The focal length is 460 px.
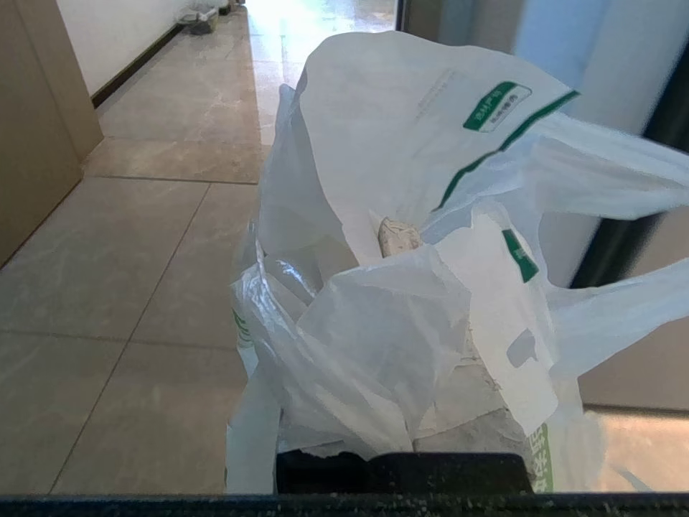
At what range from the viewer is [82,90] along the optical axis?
149.7cm

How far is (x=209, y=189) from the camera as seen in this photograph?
1.427 metres

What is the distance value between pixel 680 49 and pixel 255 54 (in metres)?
2.155

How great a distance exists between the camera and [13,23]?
1.129 metres

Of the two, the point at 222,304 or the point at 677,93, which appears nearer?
the point at 677,93

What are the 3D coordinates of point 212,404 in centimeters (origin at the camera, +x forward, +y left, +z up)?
(87.8, 25.3, -27.9)

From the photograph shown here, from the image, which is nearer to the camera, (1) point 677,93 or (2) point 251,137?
(1) point 677,93

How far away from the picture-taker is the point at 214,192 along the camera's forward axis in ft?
4.638

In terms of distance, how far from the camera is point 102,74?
6.202 ft

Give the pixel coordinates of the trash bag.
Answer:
[419, 215]

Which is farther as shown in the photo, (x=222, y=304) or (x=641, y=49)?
(x=222, y=304)

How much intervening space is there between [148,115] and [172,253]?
87.5 cm

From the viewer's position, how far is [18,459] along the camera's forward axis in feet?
2.573

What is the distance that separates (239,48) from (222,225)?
150.6 cm

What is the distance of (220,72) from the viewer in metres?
2.136

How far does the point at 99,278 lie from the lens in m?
1.120

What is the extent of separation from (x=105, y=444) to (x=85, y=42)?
5.291ft

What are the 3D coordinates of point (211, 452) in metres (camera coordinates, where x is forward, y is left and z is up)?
(0.807, 0.236, -0.342)
